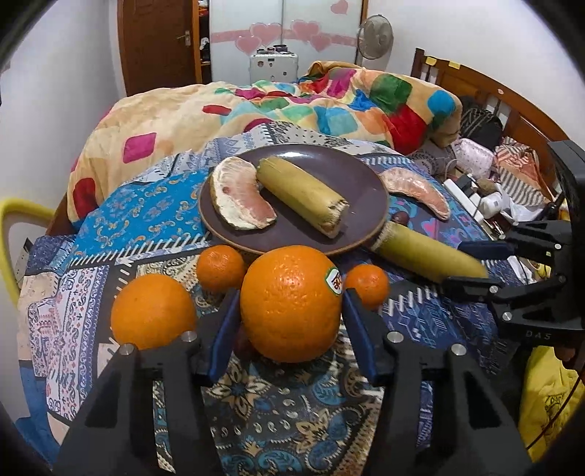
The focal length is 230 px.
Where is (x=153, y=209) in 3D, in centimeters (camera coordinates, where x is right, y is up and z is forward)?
(-16.4, 3.1, 22.6)

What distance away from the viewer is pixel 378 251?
0.589 feet

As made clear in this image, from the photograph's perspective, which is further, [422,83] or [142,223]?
[422,83]

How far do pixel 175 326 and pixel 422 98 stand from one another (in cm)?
75.0

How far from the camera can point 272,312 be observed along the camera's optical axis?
0.094 meters

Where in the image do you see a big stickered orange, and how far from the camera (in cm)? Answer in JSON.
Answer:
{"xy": [291, 302], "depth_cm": 9.4}

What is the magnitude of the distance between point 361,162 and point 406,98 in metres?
0.504

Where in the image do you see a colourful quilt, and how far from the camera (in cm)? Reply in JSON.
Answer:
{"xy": [329, 106], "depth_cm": 58.6}

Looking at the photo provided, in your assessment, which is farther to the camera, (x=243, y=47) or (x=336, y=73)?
(x=243, y=47)

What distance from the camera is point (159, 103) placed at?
53.3 centimetres

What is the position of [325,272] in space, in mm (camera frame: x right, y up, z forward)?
(15, -17, 106)

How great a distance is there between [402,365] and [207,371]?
0.062m

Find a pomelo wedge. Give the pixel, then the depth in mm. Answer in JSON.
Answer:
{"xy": [238, 198], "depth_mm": 201}

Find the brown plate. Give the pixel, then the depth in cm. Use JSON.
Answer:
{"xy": [351, 176], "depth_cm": 25.4}

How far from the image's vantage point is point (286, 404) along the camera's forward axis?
0.109 m

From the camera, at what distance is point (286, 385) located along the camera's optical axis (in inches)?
4.66

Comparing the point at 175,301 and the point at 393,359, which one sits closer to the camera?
the point at 393,359

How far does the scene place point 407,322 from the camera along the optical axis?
0.476 ft

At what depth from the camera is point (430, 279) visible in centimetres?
16.4

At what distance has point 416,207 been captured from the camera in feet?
0.800

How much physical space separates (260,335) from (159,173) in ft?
1.289
